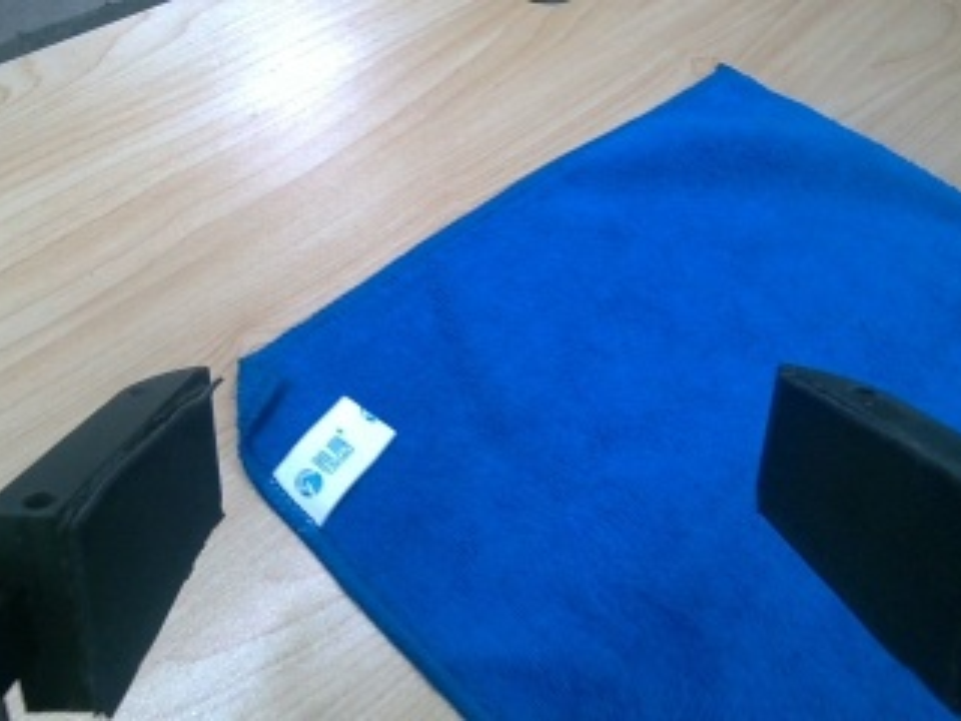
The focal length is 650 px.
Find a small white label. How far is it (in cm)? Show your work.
Position in the image: (334, 452)
Edges: (295, 500), (368, 412)
Size in the image = sqrt((368 - 295)^2 + (500 - 412)^2) = 114 px
Real size: about 3.4 cm
Depth = focal length * real size / size in the image = 650 * 3.4 / 114 = 19.4 cm
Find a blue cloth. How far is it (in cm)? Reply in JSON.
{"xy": [725, 247], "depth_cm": 25.3}
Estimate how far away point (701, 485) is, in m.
0.198
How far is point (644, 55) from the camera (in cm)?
31.6
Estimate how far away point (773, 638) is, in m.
0.177
